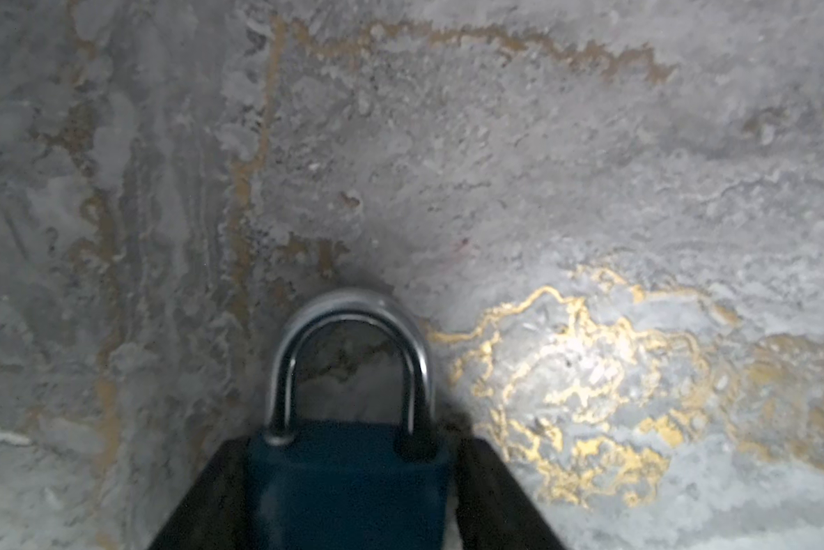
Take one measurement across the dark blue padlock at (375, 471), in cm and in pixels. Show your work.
Actual size ≈ 3.7 cm
Edge pixels: (247, 463), (451, 476)
Size in the image = √((451 - 247)² + (476 - 463)²) = 204 px
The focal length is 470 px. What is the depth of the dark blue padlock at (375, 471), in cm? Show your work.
Depth = focal length · actual size / size in the image = 470 · 3.7 / 204 = 8.5 cm
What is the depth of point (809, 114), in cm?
8.9
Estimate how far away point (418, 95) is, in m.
0.089
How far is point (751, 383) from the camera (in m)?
0.094
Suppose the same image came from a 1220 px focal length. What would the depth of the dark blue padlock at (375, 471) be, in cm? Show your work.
Depth = focal length · actual size / size in the image = 1220 · 3.7 / 204 = 22.1 cm
